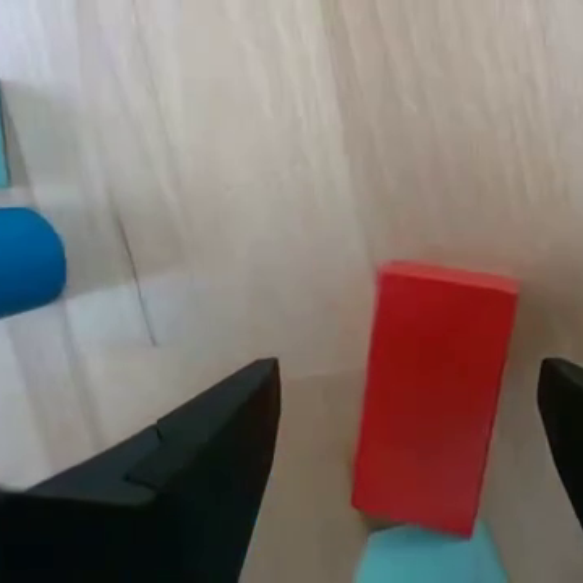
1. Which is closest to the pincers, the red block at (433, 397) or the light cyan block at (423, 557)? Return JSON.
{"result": "red block"}
